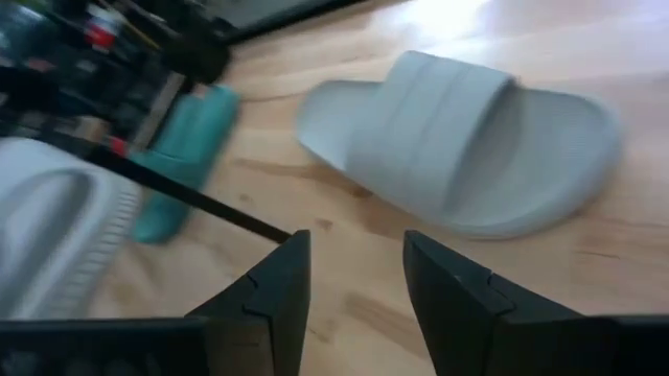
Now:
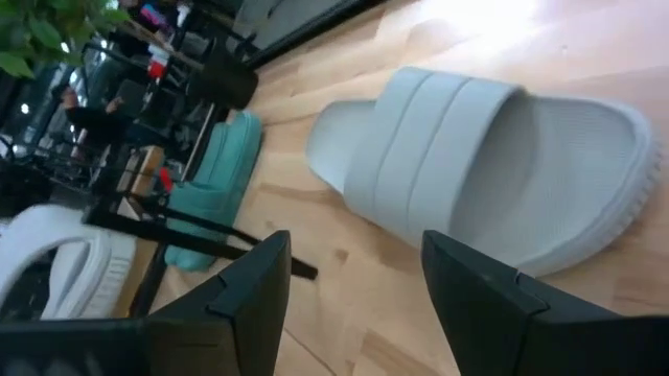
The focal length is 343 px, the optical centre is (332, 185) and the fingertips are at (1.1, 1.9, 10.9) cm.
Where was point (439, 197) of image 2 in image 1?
[441, 166]
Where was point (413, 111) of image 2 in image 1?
[419, 90]
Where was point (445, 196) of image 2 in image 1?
[447, 165]
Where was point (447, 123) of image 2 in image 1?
[451, 103]
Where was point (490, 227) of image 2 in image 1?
[479, 193]
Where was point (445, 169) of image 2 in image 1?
[446, 142]
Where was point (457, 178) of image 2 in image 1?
[458, 149]
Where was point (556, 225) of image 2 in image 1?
[536, 192]
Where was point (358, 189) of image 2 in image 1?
[363, 159]
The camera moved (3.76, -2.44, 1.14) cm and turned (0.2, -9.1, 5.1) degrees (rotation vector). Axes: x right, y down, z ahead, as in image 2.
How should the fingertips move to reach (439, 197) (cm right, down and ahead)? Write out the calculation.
In image 1: (441, 166)
Lens distortion: small
Corrected for the turn = (441, 166) rotated by (-0.2, 9.1, -5.1) degrees = (502, 153)
Parallax in x = 502 - 439 = 63 px
Pixels from centre = 502 - 332 = 170 px
Depth = (focal length * move right - pixels from centre * move ahead) / parallax = (343 * 3.76 - 170 * 1.14) / 63 = (1289.68 - 193.8) / 63 = 1095.88 / 63 = 17.4 cm
Right of the camera = (x - centre x) * depth / focal length = (439 - 332) * 17.4 / 343 = 5.4 cm
Down from the camera = (y - centre y) * depth / focal length = (197 - 185) * 17.4 / 343 = 0.6 cm
Offset = (right, down, depth) - fingertips = (5.4, 0.6, 17.4) - (1.1, 1.9, 10.9) = (4.3, -1.3, 6.5) cm
Between the fingers? no
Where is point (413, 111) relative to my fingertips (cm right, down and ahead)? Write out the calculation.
In image 1: (419, 90)
Lens distortion: small
Corrected for the turn = (419, 90) rotated by (-0.2, 9.1, -5.1) degrees = (470, 76)
Parallax in x = 470 - 413 = 57 px
Pixels from centre = 470 - 332 = 138 px
Depth = (focal length * move right - pixels from centre * move ahead) / parallax = (343 * 3.76 - 138 * 1.14) / 57 = (1289.68 - 157.32) / 57 = 1132.36 / 57 = 19.9 cm
Right of the camera = (x - centre x) * depth / focal length = (413 - 332) * 19.9 / 343 = 4.7 cm
Down from the camera = (y - centre y) * depth / focal length = (111 - 185) * 19.9 / 343 = -4.3 cm
Offset = (right, down, depth) - fingertips = (4.7, -4.3, 19.9) - (1.1, 1.9, 10.9) = (3.6, -6.2, 9.0) cm
Between the fingers? no
